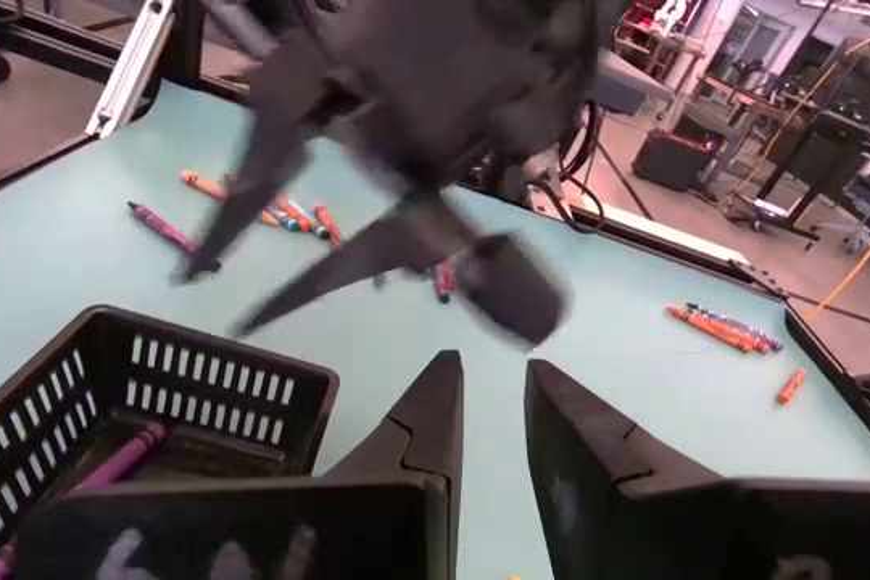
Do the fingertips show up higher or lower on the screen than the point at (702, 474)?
Higher.
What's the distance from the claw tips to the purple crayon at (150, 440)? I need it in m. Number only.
0.203
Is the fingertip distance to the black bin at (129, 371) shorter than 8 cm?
No.
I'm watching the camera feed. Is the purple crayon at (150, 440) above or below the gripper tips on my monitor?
Below.
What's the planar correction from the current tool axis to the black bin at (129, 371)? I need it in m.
left: 0.157; down: 0.060
